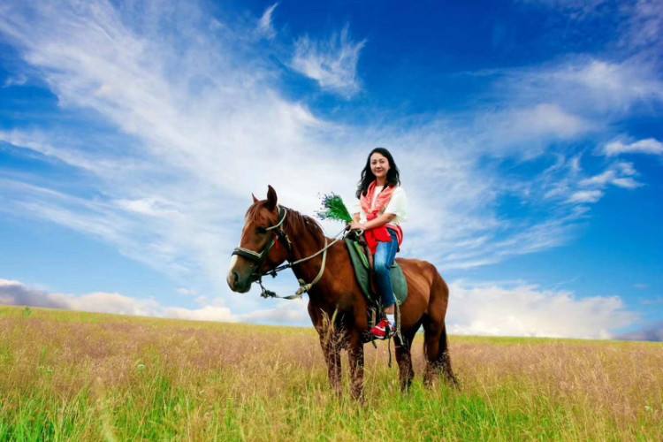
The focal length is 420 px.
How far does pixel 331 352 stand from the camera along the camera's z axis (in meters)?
4.98

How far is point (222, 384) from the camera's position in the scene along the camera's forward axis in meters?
5.95

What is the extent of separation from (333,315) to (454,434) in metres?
1.85

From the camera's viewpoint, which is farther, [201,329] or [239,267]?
[201,329]

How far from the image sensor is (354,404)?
15.8 feet

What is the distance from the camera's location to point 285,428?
405 centimetres

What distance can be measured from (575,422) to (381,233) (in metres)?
3.11

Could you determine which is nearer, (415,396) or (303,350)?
(415,396)

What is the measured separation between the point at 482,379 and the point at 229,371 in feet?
14.1

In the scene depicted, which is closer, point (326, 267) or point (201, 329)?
point (326, 267)

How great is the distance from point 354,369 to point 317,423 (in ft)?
2.89

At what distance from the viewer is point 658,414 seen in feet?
17.4

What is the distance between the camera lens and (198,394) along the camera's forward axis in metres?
6.03

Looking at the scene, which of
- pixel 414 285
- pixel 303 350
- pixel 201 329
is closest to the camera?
pixel 414 285

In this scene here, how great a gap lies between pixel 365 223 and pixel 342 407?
2336 mm

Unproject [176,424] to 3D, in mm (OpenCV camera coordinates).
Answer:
(-1630, 2141, 4410)

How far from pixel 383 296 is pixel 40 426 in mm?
4259

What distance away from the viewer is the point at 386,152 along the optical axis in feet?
21.0

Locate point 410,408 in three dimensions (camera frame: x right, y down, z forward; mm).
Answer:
(998, 2370, 5297)

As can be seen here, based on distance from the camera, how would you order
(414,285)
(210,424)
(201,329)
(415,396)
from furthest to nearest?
(201,329) → (414,285) → (415,396) → (210,424)

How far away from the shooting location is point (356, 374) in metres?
5.01

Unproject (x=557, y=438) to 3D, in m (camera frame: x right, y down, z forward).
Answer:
(2.28, 2.19, 4.24)

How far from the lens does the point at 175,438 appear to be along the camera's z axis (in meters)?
4.06
